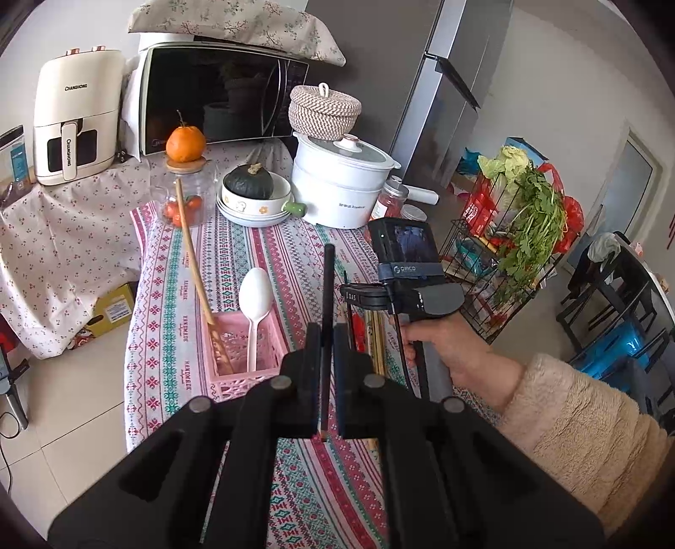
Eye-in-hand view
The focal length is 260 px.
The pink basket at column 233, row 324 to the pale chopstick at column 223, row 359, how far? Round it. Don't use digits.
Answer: Five centimetres
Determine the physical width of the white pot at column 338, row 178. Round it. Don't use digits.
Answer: Twenty centimetres
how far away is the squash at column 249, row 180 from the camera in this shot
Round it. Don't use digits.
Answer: Forty-seven centimetres
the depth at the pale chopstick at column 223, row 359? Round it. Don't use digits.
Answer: Twenty-six centimetres
